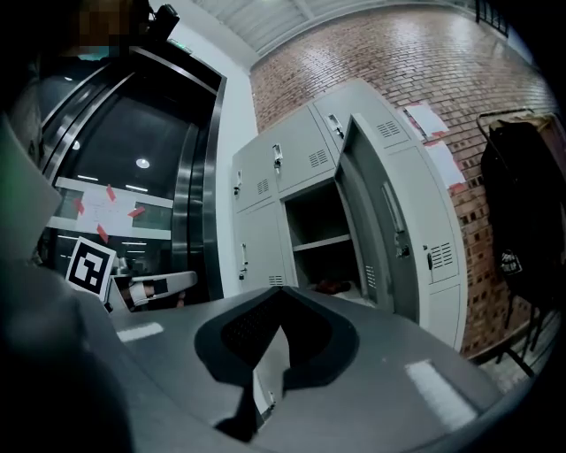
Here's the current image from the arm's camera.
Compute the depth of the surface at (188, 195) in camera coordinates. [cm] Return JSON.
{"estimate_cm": 75.0}

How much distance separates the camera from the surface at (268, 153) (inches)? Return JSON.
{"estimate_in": 25.5}

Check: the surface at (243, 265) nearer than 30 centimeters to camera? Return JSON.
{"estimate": false}

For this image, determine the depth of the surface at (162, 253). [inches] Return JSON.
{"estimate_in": 21.8}

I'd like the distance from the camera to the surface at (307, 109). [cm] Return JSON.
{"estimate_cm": 54.6}

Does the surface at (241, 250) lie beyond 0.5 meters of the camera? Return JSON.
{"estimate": true}

